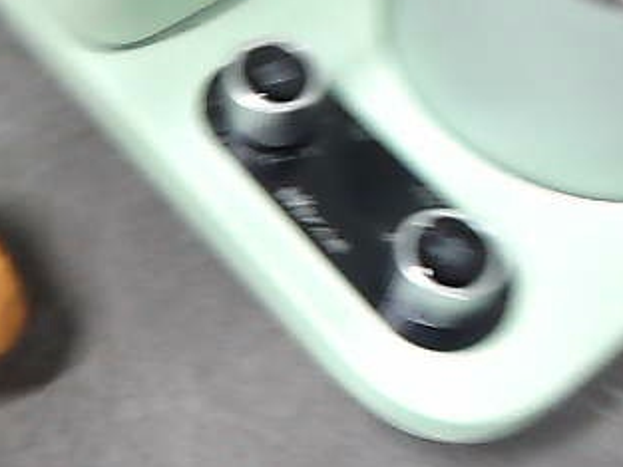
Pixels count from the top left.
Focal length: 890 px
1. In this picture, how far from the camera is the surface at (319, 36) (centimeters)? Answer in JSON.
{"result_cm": 34.8}
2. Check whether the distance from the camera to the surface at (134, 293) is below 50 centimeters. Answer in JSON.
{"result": true}
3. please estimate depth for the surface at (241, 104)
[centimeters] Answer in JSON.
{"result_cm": 30.4}
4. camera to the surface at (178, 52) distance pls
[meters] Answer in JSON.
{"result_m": 0.333}
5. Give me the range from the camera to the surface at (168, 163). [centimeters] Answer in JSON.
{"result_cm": 31.0}
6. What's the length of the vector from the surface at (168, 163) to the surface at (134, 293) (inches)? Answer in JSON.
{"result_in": 2.3}
